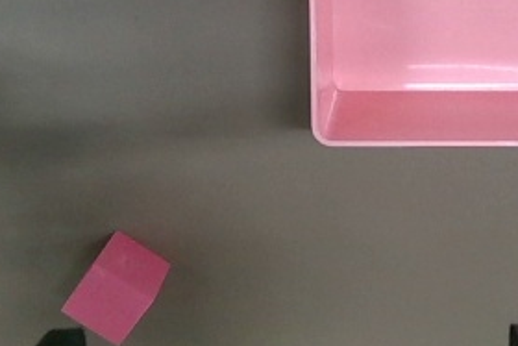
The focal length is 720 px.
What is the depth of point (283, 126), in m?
0.62
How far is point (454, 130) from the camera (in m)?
0.54
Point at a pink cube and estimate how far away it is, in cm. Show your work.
Pixel: (117, 289)
Edges: (89, 269), (147, 309)
Size in pixels = √((147 - 89)² + (309 - 269)²) = 70 px
Physical size ≈ 6.0 cm
Distance from the camera = focal length · physical size / size in pixels = 720 · 6.0 / 70 = 61.7 cm
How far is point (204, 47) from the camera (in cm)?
60.6
